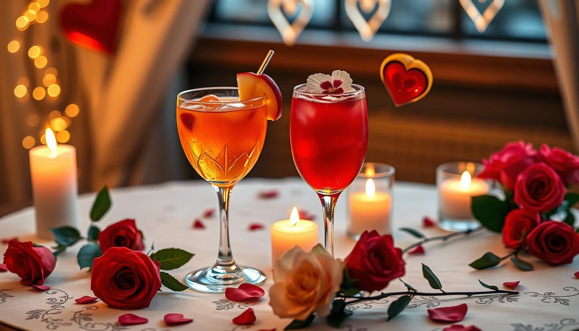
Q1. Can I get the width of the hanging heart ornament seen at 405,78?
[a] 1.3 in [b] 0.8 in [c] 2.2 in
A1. [c] 2.2 in

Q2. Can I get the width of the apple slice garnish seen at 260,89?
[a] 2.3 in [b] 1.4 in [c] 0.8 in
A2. [b] 1.4 in

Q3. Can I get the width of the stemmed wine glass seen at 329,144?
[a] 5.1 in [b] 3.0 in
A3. [b] 3.0 in

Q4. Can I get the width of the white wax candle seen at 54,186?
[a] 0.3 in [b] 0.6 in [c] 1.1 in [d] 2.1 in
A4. [d] 2.1 in

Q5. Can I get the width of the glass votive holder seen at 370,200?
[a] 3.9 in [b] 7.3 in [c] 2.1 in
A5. [c] 2.1 in

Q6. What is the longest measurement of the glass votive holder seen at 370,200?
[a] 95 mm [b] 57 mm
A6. [a] 95 mm

